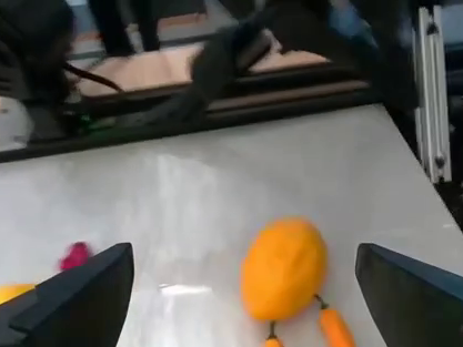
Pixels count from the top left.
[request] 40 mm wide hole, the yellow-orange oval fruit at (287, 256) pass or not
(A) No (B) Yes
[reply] A
